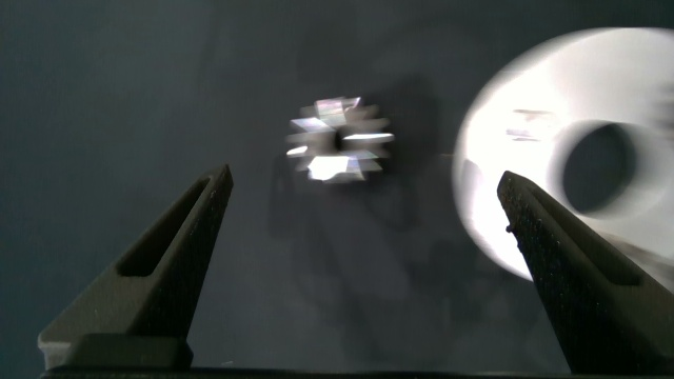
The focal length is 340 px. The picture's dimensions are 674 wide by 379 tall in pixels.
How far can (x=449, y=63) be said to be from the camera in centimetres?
17.8

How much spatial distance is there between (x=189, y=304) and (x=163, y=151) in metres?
0.140

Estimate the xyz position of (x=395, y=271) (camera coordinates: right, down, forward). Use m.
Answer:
(0.035, 0.050, 0.207)

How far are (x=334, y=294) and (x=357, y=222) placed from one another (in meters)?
0.050

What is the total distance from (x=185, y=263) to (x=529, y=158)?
6.75 inches

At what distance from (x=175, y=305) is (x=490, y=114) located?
0.544ft

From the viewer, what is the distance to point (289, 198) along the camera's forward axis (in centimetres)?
20.3

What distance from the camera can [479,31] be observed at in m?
0.174

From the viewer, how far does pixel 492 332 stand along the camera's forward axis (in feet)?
0.692

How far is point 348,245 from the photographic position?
0.677ft

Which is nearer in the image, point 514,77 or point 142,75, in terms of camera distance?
point 514,77

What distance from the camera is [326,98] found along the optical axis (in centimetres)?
18.8

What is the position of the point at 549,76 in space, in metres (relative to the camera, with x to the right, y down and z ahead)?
(0.106, -0.057, 0.170)

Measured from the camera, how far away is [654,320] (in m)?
0.069

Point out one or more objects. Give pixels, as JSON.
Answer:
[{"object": "disc", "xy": [495, 200]}]

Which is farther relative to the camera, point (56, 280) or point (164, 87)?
point (56, 280)

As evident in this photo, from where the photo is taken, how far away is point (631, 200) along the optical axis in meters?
0.180

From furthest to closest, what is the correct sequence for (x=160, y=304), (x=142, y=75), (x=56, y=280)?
(x=56, y=280) → (x=142, y=75) → (x=160, y=304)
